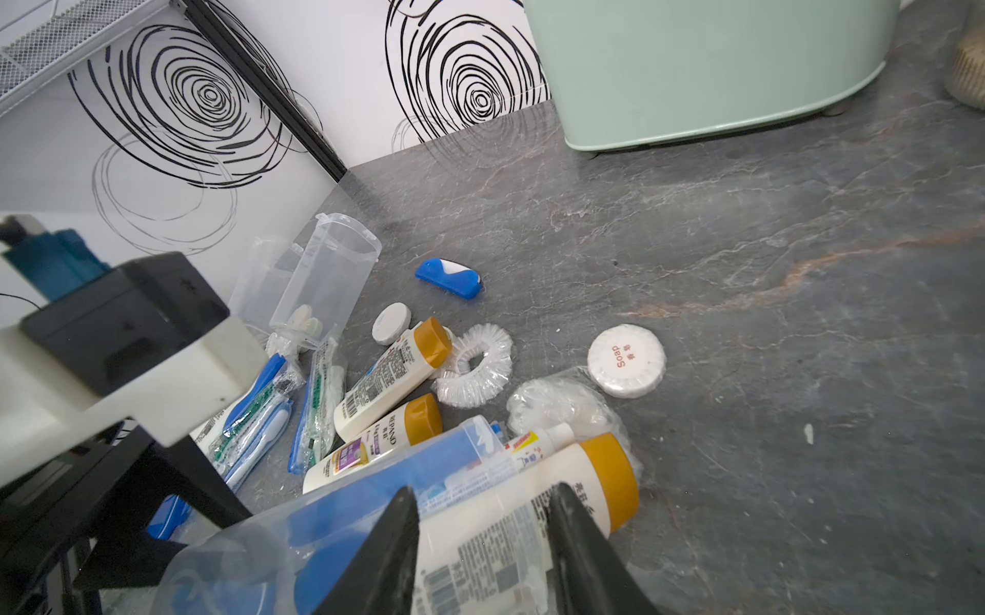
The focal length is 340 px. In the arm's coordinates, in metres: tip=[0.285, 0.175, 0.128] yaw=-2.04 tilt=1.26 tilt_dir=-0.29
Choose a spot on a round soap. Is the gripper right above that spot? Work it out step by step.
Round soap: at (627, 360)
Where the gripper would land: (599, 568)
Error right in the image ≈ 0.042 m
Error up in the image ≈ 0.094 m
Image right, in the arm's axes = (cos(yaw), sin(yaw)) = (cos(-2.04), sin(-2.04)) = (-0.452, -0.892)
Image up, in the arm's axes = (-sin(yaw), cos(yaw)) = (0.892, -0.452)
Move = error right · image right + error up · image up = 0.042 · (-0.452, -0.892) + 0.094 · (0.892, -0.452) = (0.065, -0.080) m
Target = tip + move = (0.285, 0.175) + (0.065, -0.080) = (0.350, 0.095) m
Length of the move = √(0.065² + (-0.080)²) = 0.103 m
Lined up (within 0.02 m)? 0.103 ≥ 0.02, so no
